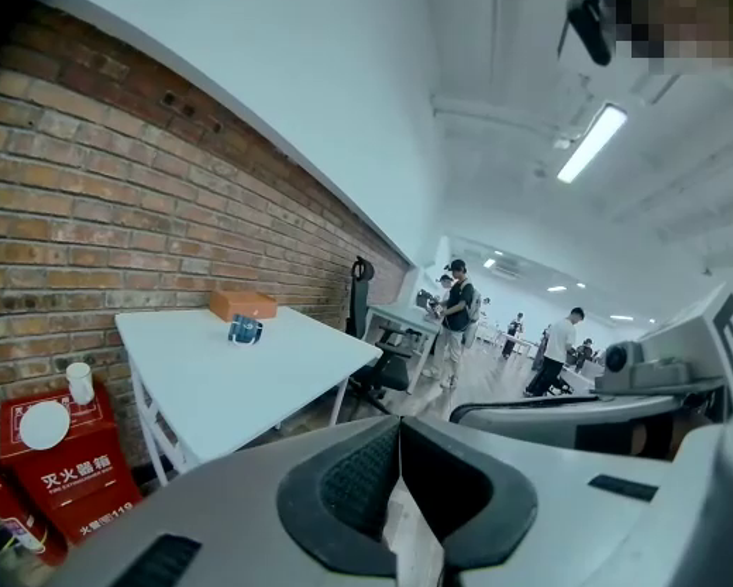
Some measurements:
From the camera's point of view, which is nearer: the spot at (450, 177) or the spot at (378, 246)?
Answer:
The spot at (378, 246)
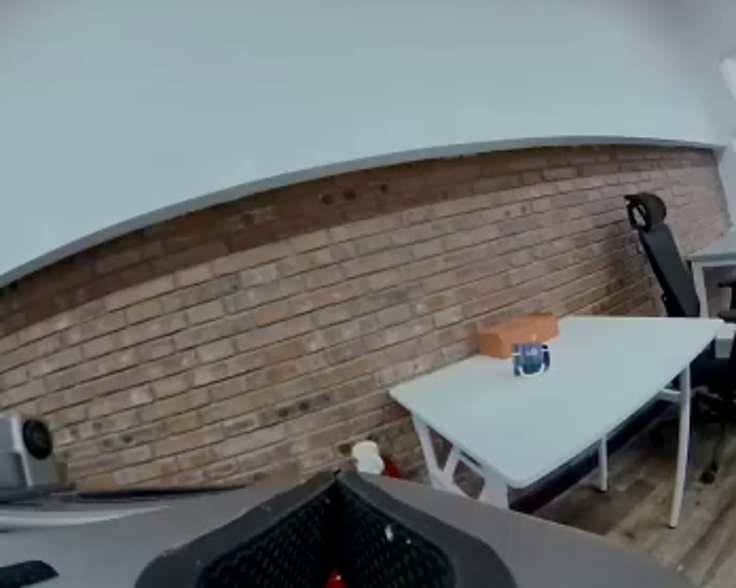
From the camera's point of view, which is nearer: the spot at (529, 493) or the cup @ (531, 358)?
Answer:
The cup @ (531, 358)
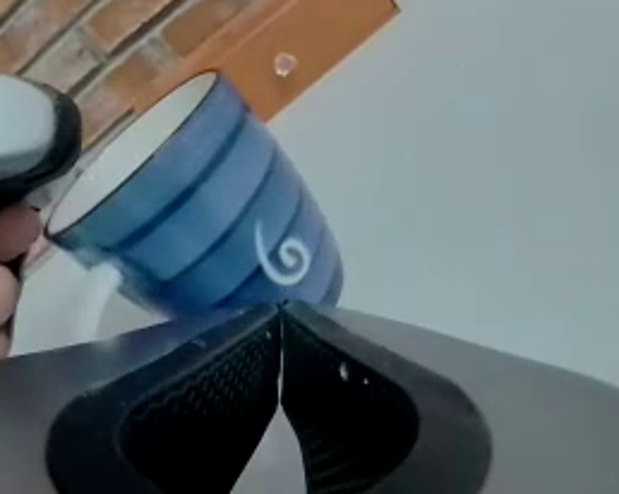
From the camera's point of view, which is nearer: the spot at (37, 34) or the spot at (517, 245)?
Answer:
The spot at (517, 245)
